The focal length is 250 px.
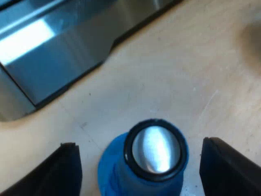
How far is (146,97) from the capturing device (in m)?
0.179

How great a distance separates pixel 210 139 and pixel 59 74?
0.093 m

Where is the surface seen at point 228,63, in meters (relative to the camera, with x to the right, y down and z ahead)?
(0.075, -0.032, 0.196)

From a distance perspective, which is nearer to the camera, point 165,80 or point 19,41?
point 19,41

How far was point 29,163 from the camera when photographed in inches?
6.06

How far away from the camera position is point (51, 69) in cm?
14.2

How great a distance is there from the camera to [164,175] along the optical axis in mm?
88

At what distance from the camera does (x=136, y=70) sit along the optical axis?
18.7 cm

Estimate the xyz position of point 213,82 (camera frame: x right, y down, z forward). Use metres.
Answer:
(0.060, -0.016, 0.188)

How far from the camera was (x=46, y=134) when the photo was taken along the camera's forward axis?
162mm

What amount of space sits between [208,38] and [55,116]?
135mm

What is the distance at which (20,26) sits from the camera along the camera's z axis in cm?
12.7

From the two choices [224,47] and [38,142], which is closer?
[38,142]

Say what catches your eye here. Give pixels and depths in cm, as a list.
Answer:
- tamper (154, 151): 9.1 cm

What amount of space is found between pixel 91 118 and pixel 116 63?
47 millimetres

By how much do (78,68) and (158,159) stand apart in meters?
0.091

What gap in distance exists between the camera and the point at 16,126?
0.163 m

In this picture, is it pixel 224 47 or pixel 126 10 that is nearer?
pixel 126 10
